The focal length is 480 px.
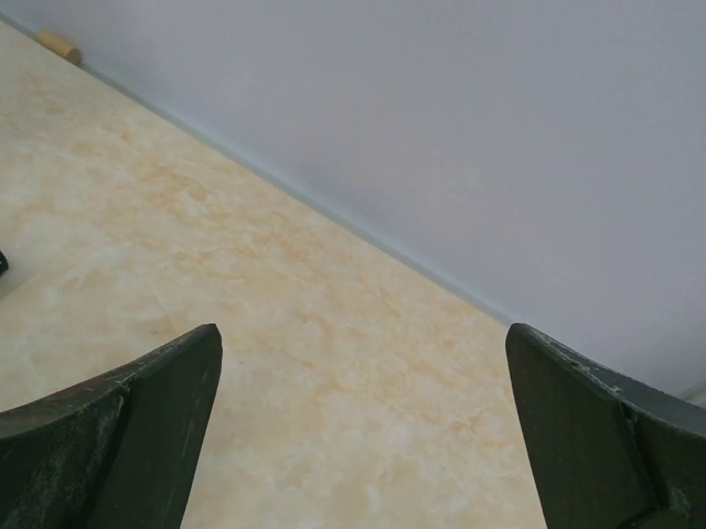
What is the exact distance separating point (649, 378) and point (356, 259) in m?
0.434

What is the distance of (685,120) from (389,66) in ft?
0.984

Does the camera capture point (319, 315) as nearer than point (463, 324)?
Yes

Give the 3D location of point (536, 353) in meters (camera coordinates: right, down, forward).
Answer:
(0.047, 0.023, 0.120)

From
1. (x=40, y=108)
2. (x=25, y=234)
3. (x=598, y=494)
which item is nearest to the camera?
(x=598, y=494)

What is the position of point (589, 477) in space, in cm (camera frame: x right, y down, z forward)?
(4.6, 4.2, 9.0)

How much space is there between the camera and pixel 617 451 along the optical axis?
0.080 metres

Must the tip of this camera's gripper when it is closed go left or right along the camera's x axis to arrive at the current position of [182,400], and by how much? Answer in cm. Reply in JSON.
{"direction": "left", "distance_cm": 4.5}

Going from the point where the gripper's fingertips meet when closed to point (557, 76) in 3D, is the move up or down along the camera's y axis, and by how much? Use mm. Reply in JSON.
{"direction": "up", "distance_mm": 207}

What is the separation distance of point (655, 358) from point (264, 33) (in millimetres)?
641

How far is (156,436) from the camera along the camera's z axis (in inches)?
4.09

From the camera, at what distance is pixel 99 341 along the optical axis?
1.451 ft

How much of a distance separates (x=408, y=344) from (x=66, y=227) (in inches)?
15.29

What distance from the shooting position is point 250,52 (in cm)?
58.3

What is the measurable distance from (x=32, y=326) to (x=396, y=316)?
367 mm

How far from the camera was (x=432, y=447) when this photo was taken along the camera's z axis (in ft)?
1.590

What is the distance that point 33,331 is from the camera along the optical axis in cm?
42.8

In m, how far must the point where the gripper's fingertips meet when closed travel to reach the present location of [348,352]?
0.382

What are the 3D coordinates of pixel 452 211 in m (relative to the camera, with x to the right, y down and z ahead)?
(0.127, -0.067, 0.599)

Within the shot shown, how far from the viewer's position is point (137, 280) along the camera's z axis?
493 millimetres

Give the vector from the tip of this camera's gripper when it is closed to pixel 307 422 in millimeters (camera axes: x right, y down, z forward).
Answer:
(-47, 130, 310)

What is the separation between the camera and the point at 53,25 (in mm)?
683

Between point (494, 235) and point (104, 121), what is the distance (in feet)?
1.690

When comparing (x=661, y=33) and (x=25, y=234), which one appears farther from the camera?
(x=25, y=234)

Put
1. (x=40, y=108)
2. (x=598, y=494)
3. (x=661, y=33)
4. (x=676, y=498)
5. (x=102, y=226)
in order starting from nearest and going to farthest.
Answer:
1. (x=676, y=498)
2. (x=598, y=494)
3. (x=661, y=33)
4. (x=102, y=226)
5. (x=40, y=108)

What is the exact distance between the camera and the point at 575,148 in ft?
1.613
